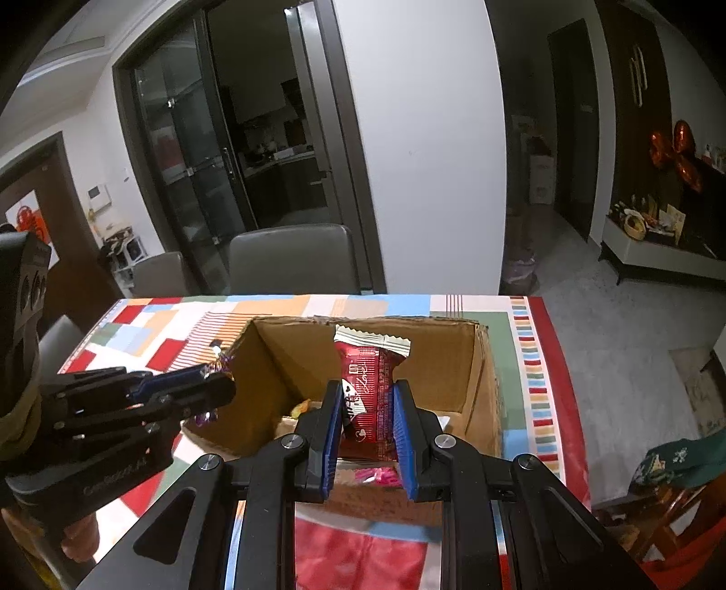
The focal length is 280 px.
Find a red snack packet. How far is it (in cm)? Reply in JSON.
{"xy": [369, 357], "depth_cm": 11.7}
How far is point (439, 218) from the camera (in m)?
1.152
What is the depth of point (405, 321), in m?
0.240
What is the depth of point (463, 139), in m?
0.899
